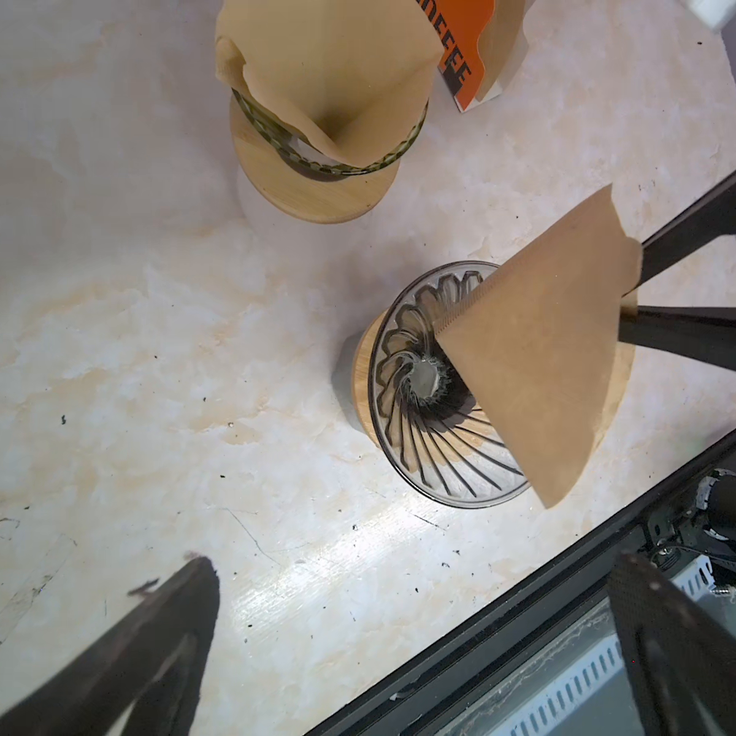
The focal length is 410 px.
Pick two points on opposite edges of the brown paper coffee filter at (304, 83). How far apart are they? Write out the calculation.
Real size ≈ 9.2 cm
Edges: (227, 83), (431, 83)
Size in the image = 431 - 227 = 204 px
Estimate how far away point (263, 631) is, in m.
0.311
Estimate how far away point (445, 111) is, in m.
0.380
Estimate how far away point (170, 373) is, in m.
0.298
